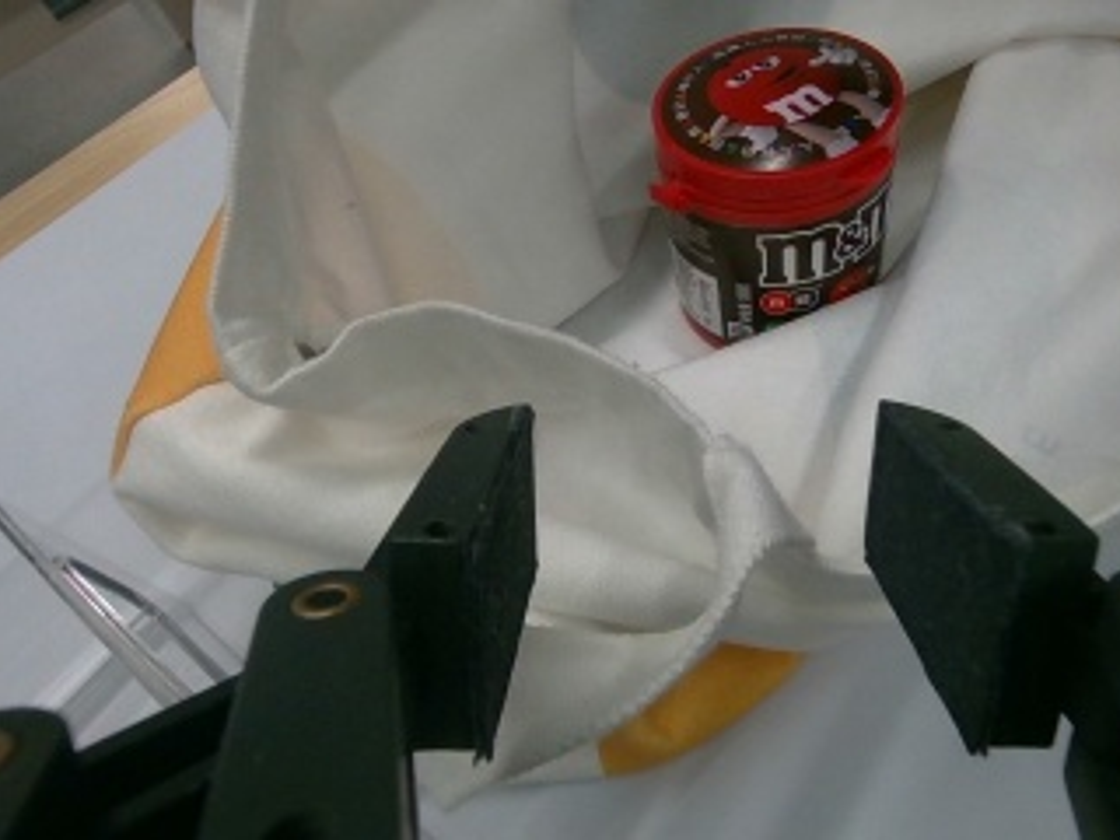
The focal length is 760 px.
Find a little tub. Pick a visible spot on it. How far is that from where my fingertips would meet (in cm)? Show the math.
Where the fingertips would meet: at (696, 463), depth ≈ 11.2 cm
Little tub: at (778, 180), depth ≈ 17.9 cm
Ahead = object depth − fingertip depth = 17.9 − 11.2 = 6.7 cm
Right of the fingertips ≈ 2.6 cm
Down from the fingertips ≈ -6.3 cm
Distance = √(ahead² + right² + down²) = √(6.7² + 2.6² + (-6.3)²) = 9.6 cm
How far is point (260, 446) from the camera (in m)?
0.158
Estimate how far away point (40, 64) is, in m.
1.809
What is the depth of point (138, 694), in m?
0.210
